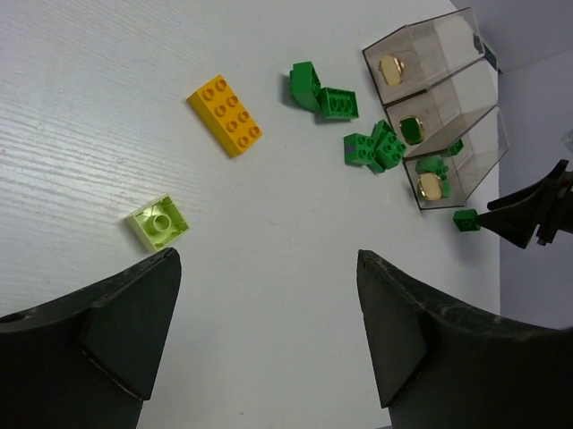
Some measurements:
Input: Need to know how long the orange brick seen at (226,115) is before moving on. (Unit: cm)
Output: 6.3 centimetres.
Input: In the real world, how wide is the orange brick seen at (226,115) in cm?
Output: 3.7 centimetres.
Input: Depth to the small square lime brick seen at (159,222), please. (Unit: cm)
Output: 26.4 centimetres.
